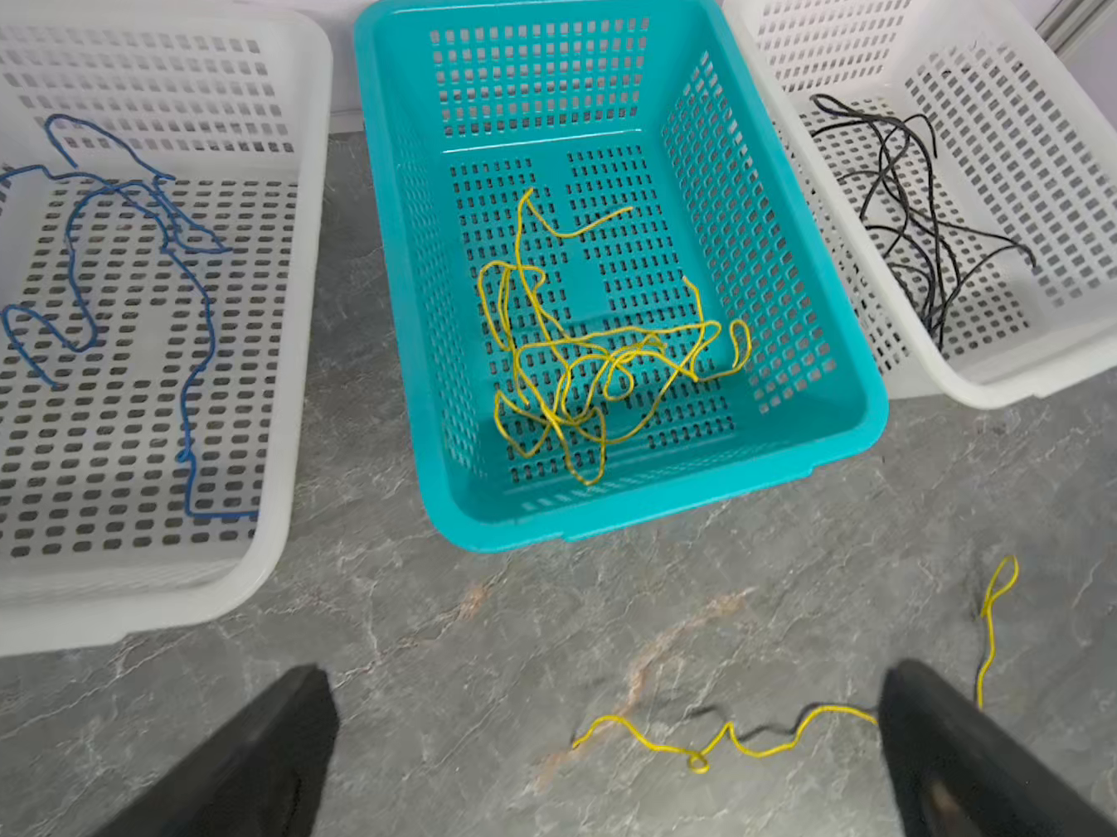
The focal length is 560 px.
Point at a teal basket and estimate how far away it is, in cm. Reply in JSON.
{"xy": [583, 94], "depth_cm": 46.0}
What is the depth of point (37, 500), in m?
0.34
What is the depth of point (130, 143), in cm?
40.4
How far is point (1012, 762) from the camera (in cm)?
7.1
